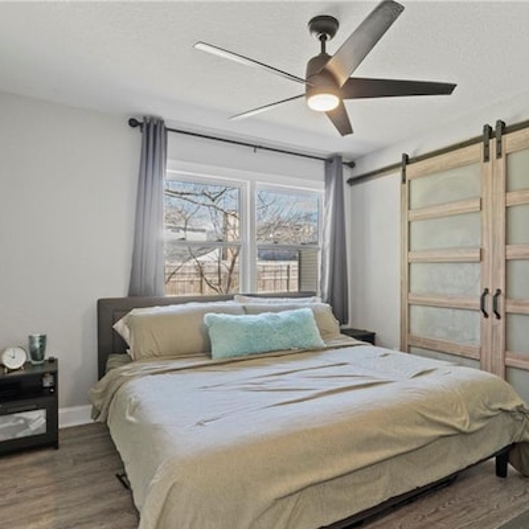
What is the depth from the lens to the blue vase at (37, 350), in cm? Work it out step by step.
Edge pixels: (37, 333), (37, 364)
Actual size across the line of sight ~ 23.5 cm
Apparent size = 364 - 333 = 31 px
Focal length ~ 410 px
Distance = focal length * actual size / apparent size = 410 * 23.5 / 31 = 310.8 cm
